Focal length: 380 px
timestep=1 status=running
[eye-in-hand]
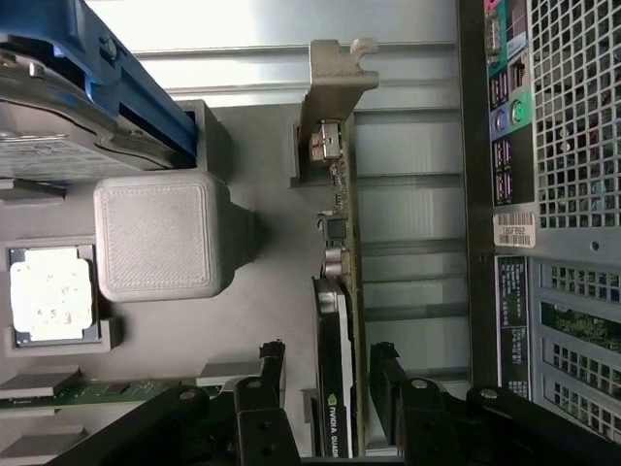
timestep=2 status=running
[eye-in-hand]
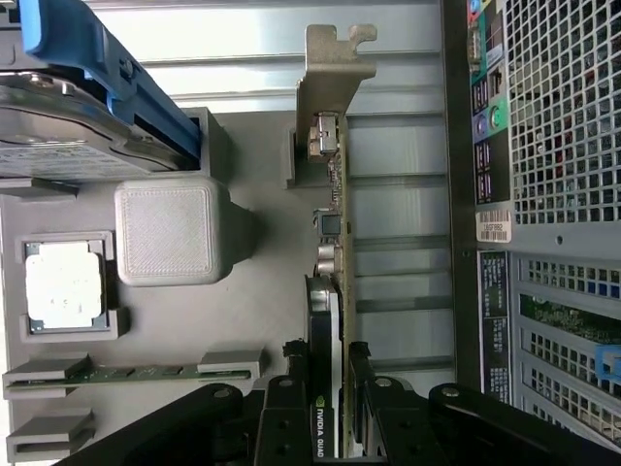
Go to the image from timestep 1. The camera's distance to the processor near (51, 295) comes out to 206 millimeters.
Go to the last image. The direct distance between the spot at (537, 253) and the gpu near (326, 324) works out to 107 millimeters.
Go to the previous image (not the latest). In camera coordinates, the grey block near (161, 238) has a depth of 84 millimeters.
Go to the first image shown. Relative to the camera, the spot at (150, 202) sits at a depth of 84 millimeters.
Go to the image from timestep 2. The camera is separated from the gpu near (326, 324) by 142 millimeters.
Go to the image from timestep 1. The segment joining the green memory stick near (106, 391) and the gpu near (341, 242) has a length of 158 millimeters.
